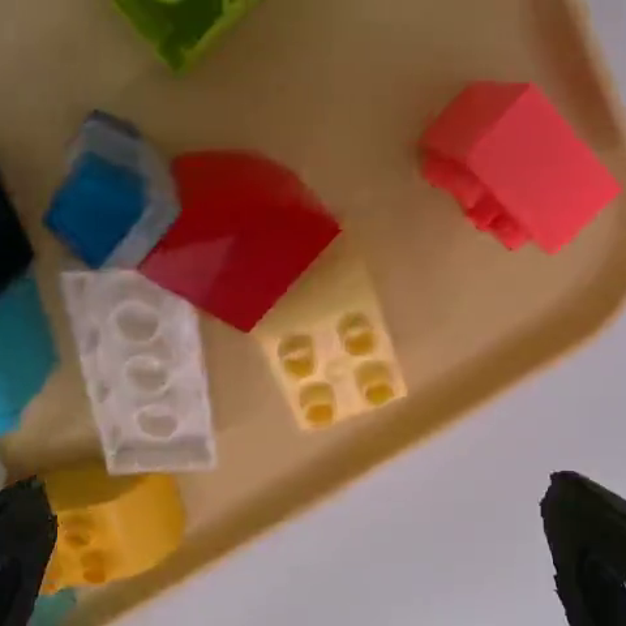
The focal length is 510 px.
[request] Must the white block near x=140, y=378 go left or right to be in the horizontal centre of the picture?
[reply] Right
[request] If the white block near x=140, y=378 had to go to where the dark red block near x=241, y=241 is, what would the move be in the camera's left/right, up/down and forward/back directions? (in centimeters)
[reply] 3.3 cm right, 3.3 cm up and 3.6 cm back
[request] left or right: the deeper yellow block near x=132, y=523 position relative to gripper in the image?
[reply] Left
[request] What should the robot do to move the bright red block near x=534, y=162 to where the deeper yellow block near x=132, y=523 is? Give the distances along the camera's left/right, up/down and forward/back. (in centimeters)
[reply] 10.3 cm left, 9.8 cm down and 5.2 cm forward
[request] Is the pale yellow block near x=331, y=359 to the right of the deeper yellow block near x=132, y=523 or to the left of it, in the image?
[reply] Right
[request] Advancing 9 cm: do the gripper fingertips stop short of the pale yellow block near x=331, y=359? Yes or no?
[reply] No
